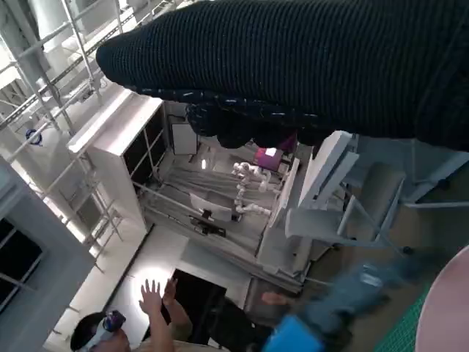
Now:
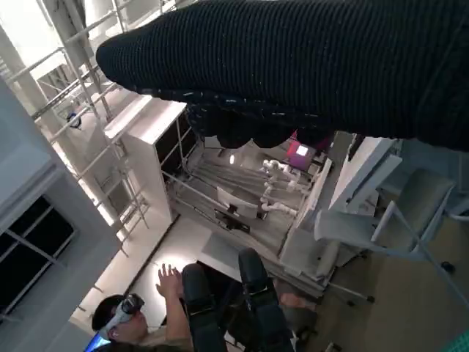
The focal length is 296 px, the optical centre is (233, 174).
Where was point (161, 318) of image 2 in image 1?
[142, 334]
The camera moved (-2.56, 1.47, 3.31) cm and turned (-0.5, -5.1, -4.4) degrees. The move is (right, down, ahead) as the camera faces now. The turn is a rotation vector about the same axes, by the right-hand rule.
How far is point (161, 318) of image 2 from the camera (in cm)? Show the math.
In image 1: (142, 334)
Lens distortion: small
Corrected for the turn = (142, 334) rotated by (0.5, 5.1, 4.4) degrees = (159, 321)
Shift in y = 321 - 318 = 3 px, too small to triangulate
Estimated depth ~ 394.8 cm
